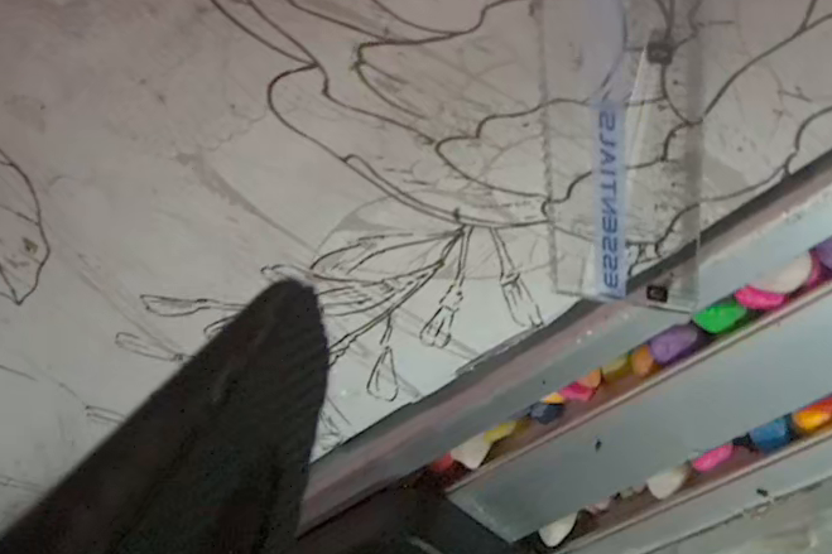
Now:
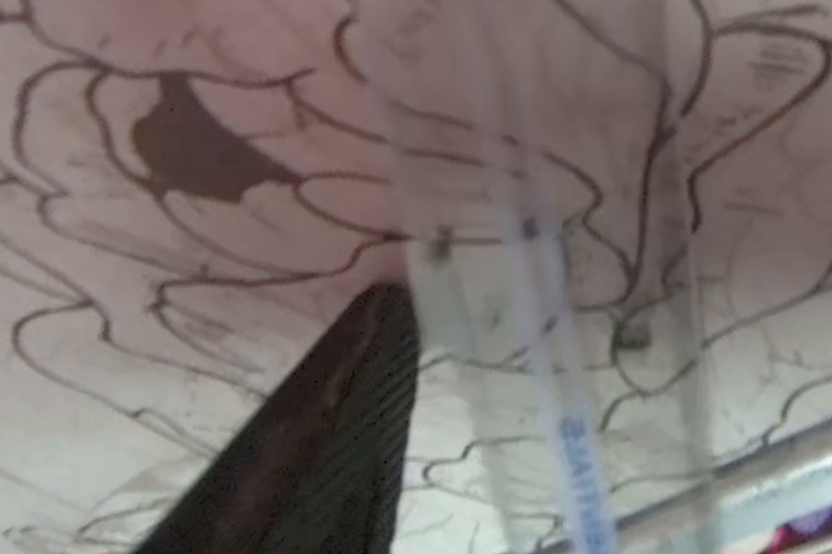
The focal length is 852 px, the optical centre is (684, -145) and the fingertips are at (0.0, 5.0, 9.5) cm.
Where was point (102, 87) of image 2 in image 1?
out of view
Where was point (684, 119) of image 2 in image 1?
out of view
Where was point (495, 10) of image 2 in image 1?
out of view
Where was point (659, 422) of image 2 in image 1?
[704, 148]
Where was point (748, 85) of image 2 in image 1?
out of view
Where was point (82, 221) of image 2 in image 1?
out of view
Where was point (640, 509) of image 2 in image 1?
[703, 230]
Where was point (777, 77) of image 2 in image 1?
out of view
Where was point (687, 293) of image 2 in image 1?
[709, 33]
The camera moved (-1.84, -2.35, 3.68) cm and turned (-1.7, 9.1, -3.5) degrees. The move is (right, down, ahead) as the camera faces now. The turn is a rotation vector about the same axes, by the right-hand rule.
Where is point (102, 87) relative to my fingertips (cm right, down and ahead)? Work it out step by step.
Same point in image 1: out of view, so can't triangulate
Estimated depth ≈ 8.3 cm
Right of the camera ≈ -5.6 cm
Down from the camera ≈ 2.1 cm
From the fingertips = (right, down, depth) - fingertips = (-5.6, 2.1, 8.3) - (0.0, 5.0, 9.5) = (-5.6, -2.9, -1.2) cm
Would closing now pinch that exact spot? no
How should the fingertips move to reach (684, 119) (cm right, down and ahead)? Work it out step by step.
Same point in image 1: out of view, so can't triangulate
Estimated depth ≈ 8.2 cm
Right of the camera ≈ 0.0 cm
Down from the camera ≈ 2.4 cm
From the fingertips = (right, down, depth) - fingertips = (0.0, 2.4, 8.2) - (0.0, 5.0, 9.5) = (0.0, -2.6, -1.3) cm
Would closing now pinch that exact spot? no
